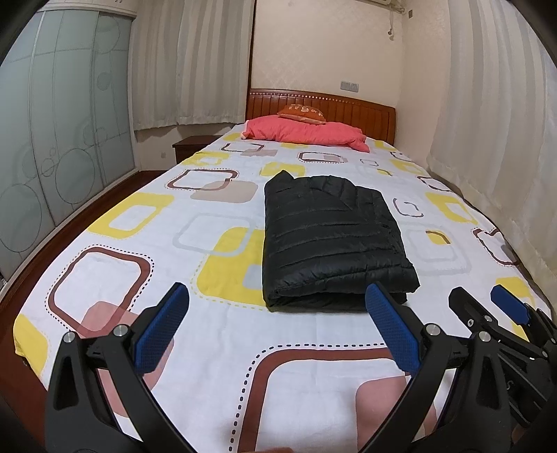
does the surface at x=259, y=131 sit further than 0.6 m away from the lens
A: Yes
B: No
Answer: A
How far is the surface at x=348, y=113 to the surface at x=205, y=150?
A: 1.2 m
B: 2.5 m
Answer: A
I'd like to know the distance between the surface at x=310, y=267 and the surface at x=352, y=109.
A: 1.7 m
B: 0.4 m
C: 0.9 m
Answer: A
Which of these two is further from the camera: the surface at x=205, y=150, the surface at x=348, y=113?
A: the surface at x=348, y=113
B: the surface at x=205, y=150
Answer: A
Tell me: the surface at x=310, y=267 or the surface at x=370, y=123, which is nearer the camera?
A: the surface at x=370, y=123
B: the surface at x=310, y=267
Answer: B
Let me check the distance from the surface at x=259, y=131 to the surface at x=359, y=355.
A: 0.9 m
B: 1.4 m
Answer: B
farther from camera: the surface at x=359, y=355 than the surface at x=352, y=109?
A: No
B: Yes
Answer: A
